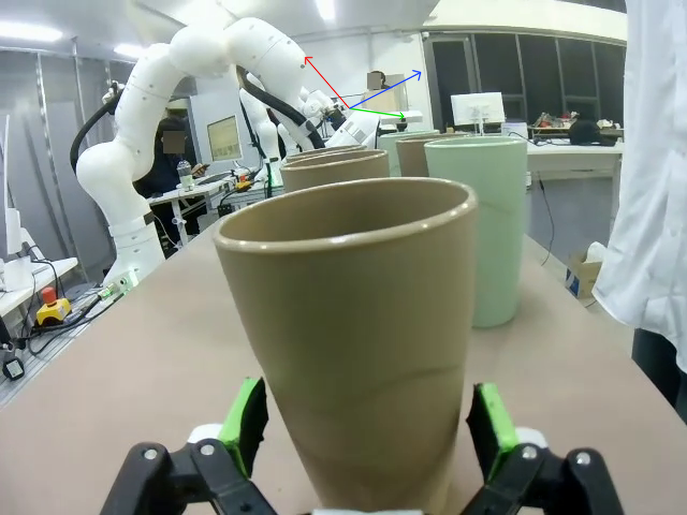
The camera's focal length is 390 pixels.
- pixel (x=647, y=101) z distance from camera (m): 0.366
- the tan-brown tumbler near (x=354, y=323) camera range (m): 0.099
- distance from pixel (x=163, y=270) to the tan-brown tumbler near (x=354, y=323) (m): 0.635
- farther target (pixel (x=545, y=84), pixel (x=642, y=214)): pixel (x=545, y=84)
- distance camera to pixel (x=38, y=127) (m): 2.779
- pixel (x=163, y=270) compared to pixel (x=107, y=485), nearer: pixel (x=107, y=485)
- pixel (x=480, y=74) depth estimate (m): 5.494
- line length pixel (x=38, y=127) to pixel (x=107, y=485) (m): 4.179
